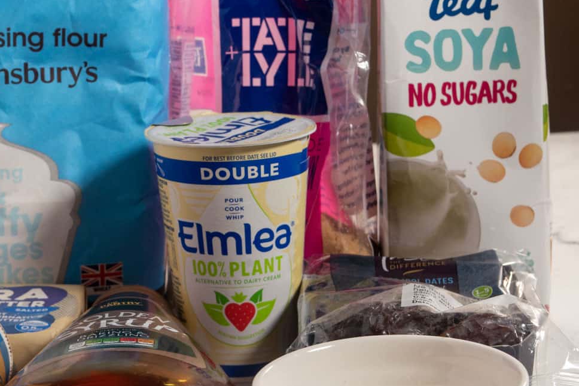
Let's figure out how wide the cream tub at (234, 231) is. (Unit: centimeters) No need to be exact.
around 6 cm

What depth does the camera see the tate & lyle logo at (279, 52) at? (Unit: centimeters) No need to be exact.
around 60 cm

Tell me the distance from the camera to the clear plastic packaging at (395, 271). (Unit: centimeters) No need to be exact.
around 56 cm

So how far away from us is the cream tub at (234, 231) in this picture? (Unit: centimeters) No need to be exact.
around 54 cm

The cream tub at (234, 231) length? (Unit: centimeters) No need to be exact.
around 12 cm

